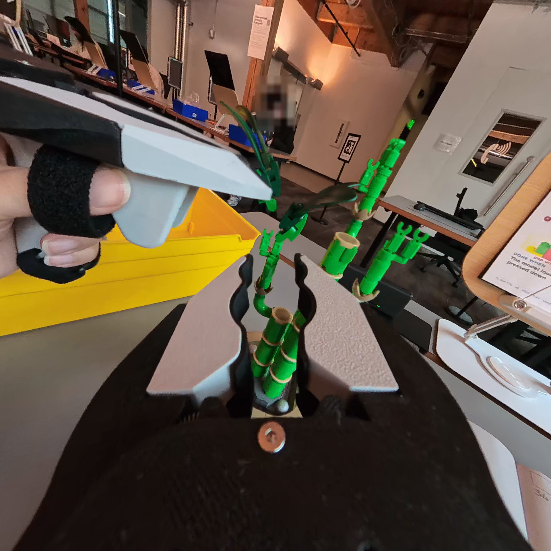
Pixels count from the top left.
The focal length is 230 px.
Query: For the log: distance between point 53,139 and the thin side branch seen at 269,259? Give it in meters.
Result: 0.105 meters
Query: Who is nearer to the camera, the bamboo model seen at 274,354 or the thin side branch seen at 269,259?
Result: the thin side branch
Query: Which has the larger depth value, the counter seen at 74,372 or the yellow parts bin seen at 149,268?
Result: the yellow parts bin
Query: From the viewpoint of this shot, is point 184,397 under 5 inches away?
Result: yep
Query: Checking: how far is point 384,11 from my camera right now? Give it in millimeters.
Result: 3927 millimeters
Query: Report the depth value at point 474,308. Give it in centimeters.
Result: 246.8 centimeters
